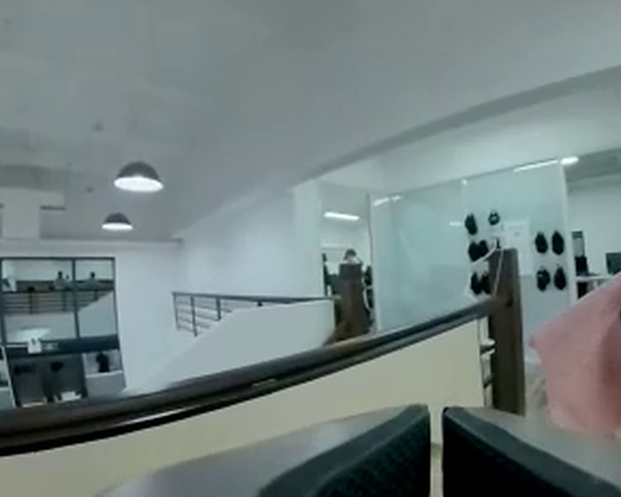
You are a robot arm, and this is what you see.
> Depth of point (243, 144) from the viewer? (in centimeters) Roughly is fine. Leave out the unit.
402
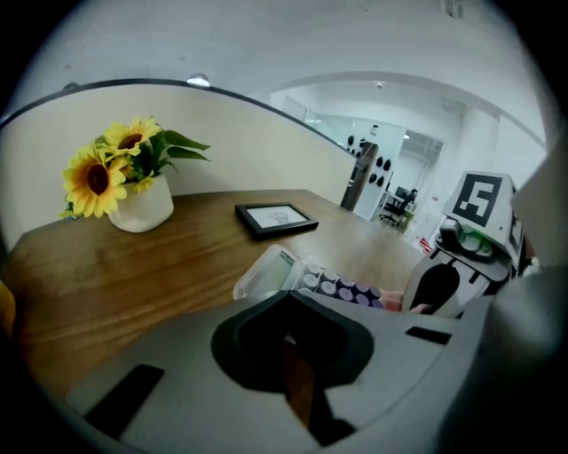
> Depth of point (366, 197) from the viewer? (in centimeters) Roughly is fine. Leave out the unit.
302
